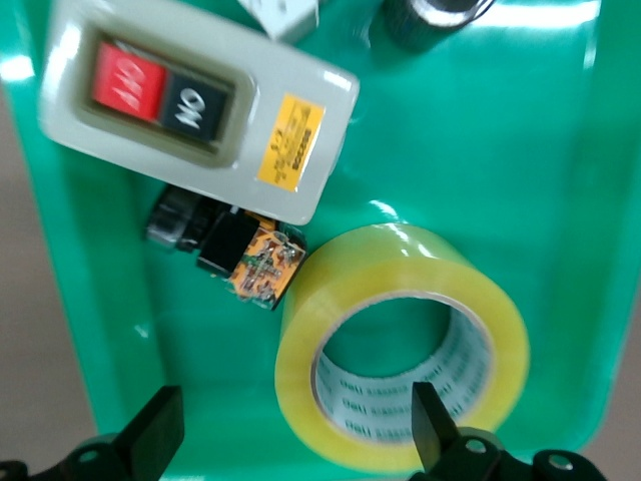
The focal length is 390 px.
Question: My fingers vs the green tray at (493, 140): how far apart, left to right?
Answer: 89 millimetres right, more or less.

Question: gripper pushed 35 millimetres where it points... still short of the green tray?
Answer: No

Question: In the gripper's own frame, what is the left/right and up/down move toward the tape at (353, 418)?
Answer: Shift 25 millimetres right and 27 millimetres down.

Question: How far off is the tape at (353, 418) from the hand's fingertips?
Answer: Around 45 millimetres, I'd say.

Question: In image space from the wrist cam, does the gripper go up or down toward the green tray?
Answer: Up, as the camera sees it.

